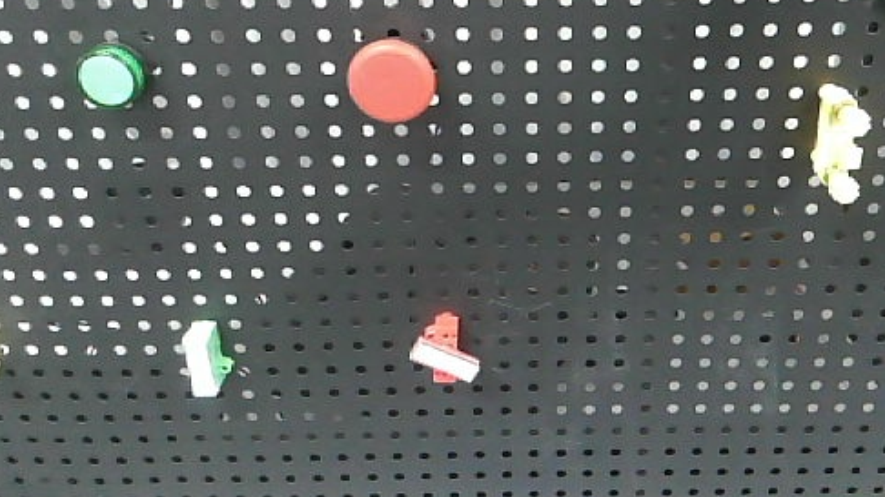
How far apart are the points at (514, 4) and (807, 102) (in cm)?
14.8
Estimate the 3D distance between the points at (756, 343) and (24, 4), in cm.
39.6
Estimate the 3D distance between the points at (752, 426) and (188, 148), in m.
0.343
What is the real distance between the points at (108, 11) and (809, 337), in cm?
38.8
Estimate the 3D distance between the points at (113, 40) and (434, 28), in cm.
14.7
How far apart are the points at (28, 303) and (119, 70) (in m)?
0.154
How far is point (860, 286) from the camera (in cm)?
48.0
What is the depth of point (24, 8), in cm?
40.1
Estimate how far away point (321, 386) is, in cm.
49.8
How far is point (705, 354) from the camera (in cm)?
49.3
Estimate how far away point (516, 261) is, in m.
0.469
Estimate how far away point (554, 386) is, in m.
0.501
